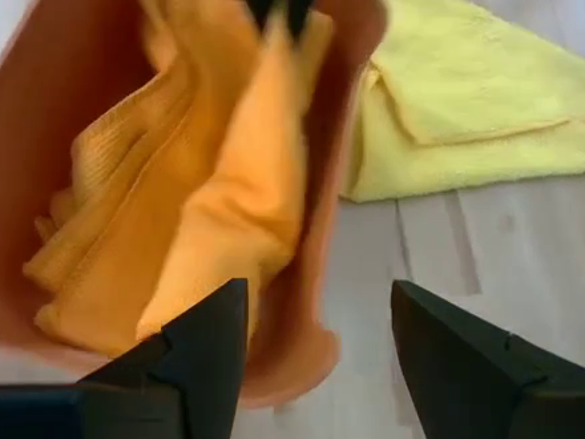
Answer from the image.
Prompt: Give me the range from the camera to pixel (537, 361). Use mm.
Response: approximately 65 millimetres

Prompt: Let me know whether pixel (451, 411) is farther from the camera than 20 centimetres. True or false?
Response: false

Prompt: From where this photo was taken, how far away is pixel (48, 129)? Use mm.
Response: approximately 194 millimetres

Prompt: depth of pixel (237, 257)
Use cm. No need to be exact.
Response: approximately 19 centimetres

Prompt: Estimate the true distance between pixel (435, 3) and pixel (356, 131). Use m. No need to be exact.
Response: approximately 0.14 metres

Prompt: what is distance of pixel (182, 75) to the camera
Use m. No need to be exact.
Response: approximately 0.21 metres

